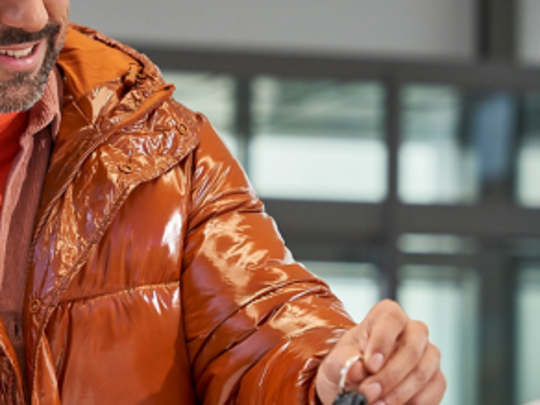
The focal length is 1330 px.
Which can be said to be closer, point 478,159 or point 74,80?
point 74,80

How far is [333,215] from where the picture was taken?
254 inches

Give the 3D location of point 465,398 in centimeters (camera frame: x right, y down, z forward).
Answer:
(98, 99, 679)

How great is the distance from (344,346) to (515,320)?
5519 mm

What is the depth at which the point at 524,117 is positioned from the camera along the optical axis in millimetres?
6836

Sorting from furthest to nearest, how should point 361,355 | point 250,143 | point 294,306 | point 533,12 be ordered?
point 533,12
point 250,143
point 294,306
point 361,355

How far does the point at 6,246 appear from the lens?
1.69 meters

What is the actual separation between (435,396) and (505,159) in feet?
17.8

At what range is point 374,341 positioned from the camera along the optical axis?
1.41 meters

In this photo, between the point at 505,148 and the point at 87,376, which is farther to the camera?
the point at 505,148

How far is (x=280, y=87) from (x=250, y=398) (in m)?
4.85

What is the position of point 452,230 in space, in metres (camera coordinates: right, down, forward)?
(0.89, 0.14, 6.65)

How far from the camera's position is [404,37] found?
323 inches

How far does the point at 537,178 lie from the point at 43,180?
5383 mm

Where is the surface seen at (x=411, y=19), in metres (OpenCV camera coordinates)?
(0.85, -1.11, 8.21)

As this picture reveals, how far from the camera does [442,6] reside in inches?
325

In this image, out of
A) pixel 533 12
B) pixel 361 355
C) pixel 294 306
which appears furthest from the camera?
pixel 533 12

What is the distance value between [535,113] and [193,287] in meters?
5.35

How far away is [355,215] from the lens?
21.3 ft

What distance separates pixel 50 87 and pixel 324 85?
4735mm

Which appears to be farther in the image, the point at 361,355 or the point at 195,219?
the point at 195,219

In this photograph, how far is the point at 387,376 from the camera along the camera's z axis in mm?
1420

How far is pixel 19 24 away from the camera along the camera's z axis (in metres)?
1.75
